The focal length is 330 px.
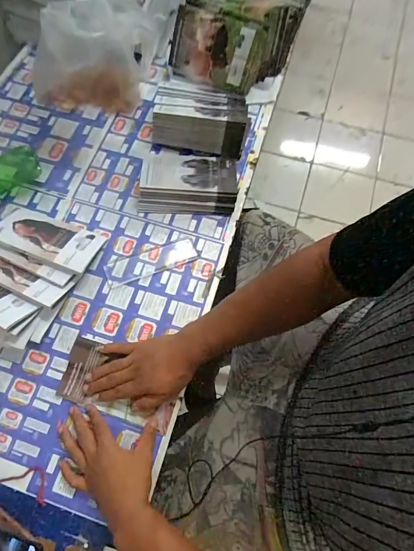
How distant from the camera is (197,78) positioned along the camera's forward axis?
2.628 ft

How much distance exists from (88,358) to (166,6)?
0.802 m

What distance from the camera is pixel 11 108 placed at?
0.725 meters

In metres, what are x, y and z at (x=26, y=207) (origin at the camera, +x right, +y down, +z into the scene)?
(-0.341, -0.123, 0.606)

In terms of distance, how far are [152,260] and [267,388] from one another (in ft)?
0.935

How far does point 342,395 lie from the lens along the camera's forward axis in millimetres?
341

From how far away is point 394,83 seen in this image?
2043mm

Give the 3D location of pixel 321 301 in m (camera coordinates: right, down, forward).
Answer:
(0.139, 0.038, 0.438)

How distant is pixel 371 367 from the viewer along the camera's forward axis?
1.023 ft

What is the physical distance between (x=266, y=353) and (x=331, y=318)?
10.5 centimetres

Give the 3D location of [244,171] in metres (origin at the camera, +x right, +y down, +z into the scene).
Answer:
(0.067, -0.198, 0.715)

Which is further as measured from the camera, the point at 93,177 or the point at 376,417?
the point at 93,177

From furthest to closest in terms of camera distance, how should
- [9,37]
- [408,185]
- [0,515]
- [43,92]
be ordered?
[408,185] > [9,37] > [43,92] > [0,515]

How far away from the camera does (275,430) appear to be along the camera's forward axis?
435 millimetres

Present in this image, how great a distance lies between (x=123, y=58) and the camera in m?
0.651

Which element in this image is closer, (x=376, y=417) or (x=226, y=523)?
(x=376, y=417)

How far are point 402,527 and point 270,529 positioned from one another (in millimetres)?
236

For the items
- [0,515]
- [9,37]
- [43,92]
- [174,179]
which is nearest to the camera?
[0,515]

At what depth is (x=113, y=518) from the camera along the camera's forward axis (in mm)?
328

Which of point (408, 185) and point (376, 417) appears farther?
point (408, 185)

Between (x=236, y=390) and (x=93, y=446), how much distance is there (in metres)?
0.228

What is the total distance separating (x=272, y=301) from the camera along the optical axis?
1.449ft

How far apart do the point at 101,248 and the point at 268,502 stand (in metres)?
0.469
